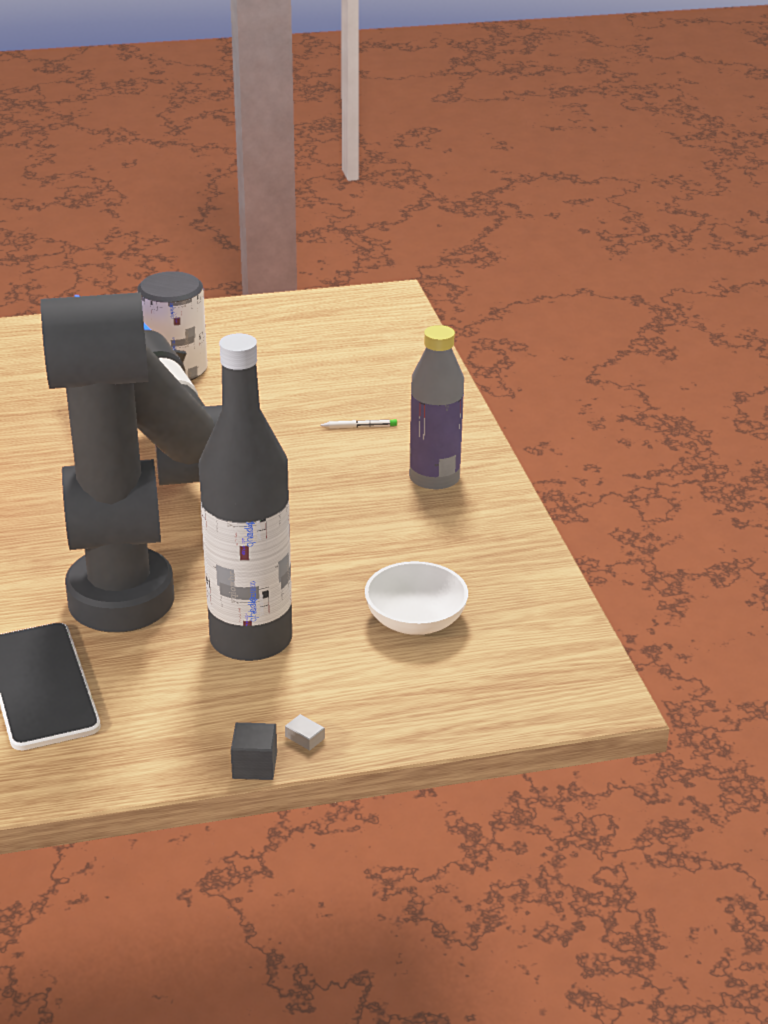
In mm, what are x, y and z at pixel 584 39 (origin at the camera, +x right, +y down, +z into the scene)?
(732, -1725, 5919)

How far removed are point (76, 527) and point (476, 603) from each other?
0.379m

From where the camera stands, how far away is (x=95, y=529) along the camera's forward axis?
4.681ft

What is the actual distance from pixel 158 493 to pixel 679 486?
1949 mm

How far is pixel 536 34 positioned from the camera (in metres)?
5.962

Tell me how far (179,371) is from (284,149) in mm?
1890

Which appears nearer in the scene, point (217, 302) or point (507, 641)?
point (507, 641)

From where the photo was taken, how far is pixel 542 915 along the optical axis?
2435mm

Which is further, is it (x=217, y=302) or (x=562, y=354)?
(x=562, y=354)

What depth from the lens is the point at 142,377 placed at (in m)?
1.343

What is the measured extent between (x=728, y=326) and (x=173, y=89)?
2.298m

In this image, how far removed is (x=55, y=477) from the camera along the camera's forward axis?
170.0 cm

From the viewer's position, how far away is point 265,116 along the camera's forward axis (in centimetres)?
340.8

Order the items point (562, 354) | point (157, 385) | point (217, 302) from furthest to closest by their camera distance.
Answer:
point (562, 354) → point (217, 302) → point (157, 385)

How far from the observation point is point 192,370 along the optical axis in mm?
1865

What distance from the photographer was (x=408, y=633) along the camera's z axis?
57.79 inches

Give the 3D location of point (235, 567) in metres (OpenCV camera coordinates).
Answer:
(-0.128, 0.048, 1.395)
